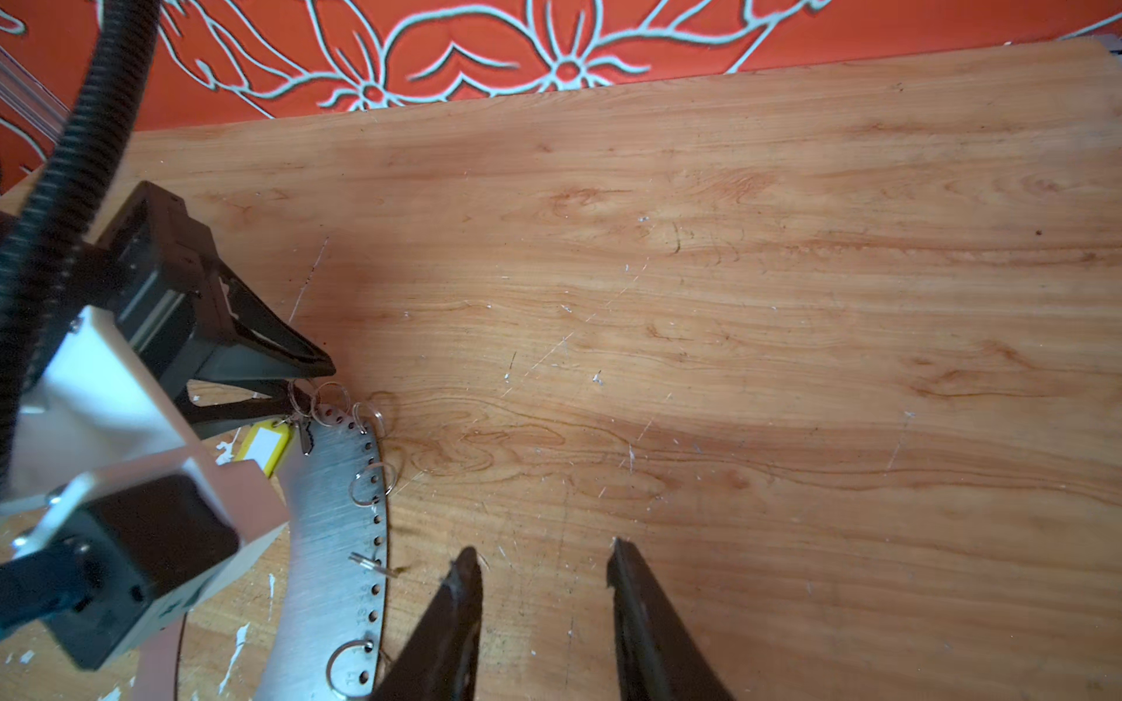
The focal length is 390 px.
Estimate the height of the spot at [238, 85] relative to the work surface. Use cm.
2.5

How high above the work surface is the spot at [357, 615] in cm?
0.0

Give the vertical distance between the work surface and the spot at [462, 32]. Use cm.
4.3

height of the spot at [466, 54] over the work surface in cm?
2.5

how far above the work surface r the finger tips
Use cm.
8.7

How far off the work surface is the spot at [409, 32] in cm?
4.9

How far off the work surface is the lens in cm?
19.1

